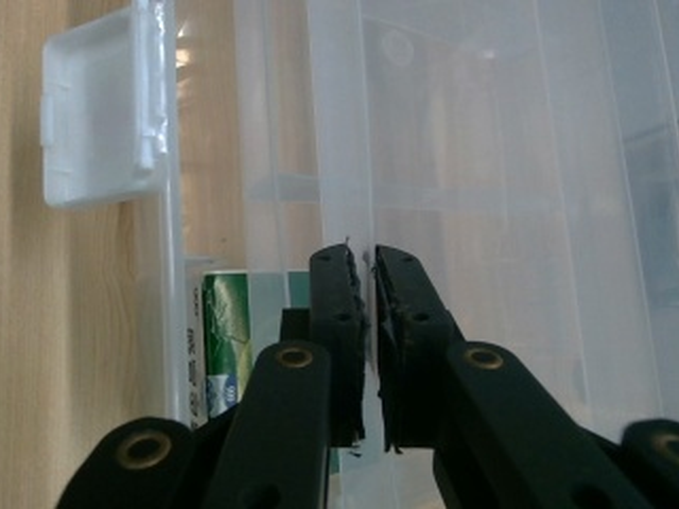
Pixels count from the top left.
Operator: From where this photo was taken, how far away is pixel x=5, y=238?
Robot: Around 20 centimetres
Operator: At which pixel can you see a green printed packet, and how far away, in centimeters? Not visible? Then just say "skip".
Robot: x=225, y=340, 17 centimetres
